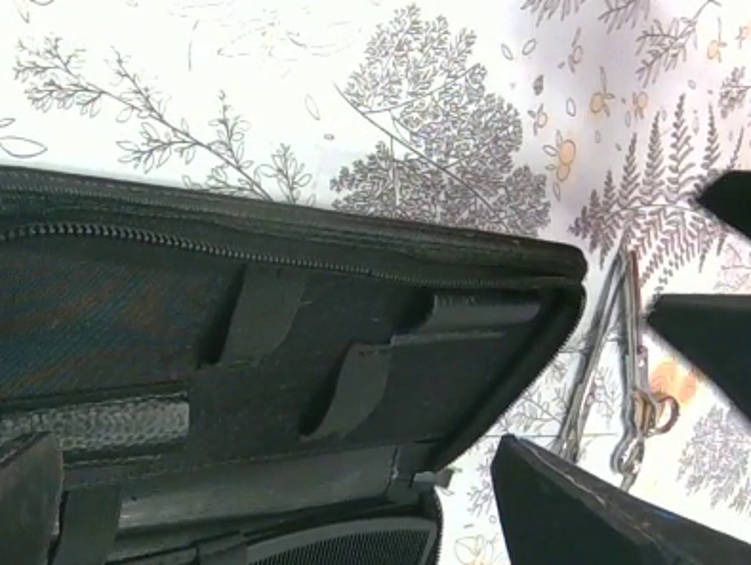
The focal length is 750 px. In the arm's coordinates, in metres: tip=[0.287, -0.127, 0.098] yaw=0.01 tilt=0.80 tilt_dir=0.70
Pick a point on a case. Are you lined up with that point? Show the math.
Case: at (258, 376)
Going straight down, the gripper lands at: (147, 370)
Offset right in the image ≈ 0.035 m
Offset up in the image ≈ -0.011 m
Image right, in the arm's axes = (cos(yaw), sin(yaw)) = (cos(0.01), sin(0.01)) = (1.000, 0.010)
Image up, in the arm's axes = (-sin(yaw), cos(yaw)) = (-0.010, 1.000)
Move = offset right · image right + offset up · image up = 0.035 · (1.000, 0.010) + (-0.011) · (-0.010, 1.000) = (0.035, -0.011) m
Goal = tip + move = (0.287, -0.127) + (0.035, -0.011) = (0.322, -0.138) m
Distance to move = √(0.035² + (-0.011)²) = 0.037 m
Lined up (within 0.02 m)? 0.037 ≥ 0.02, so no
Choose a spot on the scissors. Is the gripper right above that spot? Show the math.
Scissors: at (652, 413)
Going straight down, the gripper lands at: (147, 370)
Offset right in the image ≈ 0.329 m
Offset up in the image ≈ -0.118 m
Image right, in the arm's axes = (cos(yaw), sin(yaw)) = (cos(0.01), sin(0.01)) = (1.000, 0.010)
Image up, in the arm's axes = (-sin(yaw), cos(yaw)) = (-0.010, 1.000)
Move = offset right · image right + offset up · image up = 0.329 · (1.000, 0.010) + (-0.118) · (-0.010, 1.000) = (0.330, -0.115) m
Goal = tip + move = (0.287, -0.127) + (0.330, -0.115) = (0.617, -0.242) m
Distance to move = √(0.330² + (-0.115)²) = 0.349 m
Lined up (within 0.02 m)? 0.349 ≥ 0.02, so no
